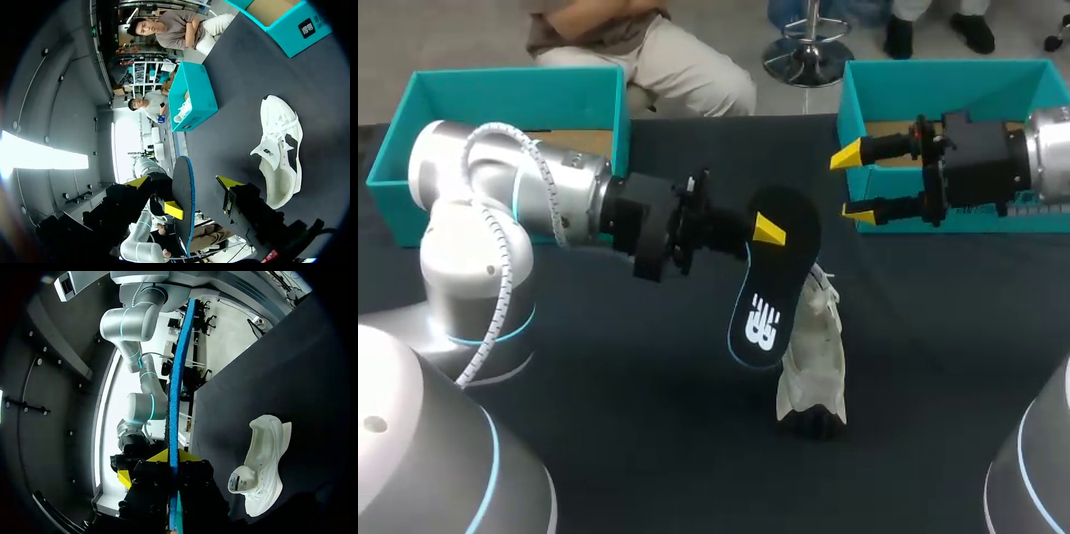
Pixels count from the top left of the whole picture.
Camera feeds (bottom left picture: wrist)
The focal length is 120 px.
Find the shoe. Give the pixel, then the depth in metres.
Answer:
(262,462), 0.168 metres

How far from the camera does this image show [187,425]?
3155 mm

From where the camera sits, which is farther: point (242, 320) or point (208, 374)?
point (208, 374)

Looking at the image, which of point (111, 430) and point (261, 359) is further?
point (111, 430)

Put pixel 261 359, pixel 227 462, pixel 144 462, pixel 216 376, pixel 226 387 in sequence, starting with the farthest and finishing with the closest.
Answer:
1. pixel 216 376
2. pixel 226 387
3. pixel 227 462
4. pixel 261 359
5. pixel 144 462

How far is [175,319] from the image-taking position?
3.533 m

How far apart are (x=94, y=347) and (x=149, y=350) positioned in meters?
1.802

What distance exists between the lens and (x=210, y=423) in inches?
25.26

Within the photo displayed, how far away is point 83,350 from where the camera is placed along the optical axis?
2.150m

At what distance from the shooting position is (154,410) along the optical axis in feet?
1.336

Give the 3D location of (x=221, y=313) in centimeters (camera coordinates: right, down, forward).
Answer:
(113.7, -220.1, 197.0)

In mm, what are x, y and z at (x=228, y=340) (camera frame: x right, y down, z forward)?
(1022, -1213, 1762)

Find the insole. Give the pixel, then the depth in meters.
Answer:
(173,408), 0.082 meters

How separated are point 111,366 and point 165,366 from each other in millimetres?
1713

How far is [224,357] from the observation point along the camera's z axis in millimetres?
1938

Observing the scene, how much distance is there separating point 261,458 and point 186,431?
309.6 centimetres

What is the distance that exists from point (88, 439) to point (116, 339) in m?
3.110

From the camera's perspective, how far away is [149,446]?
0.277 m

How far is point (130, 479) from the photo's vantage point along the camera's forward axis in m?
0.152
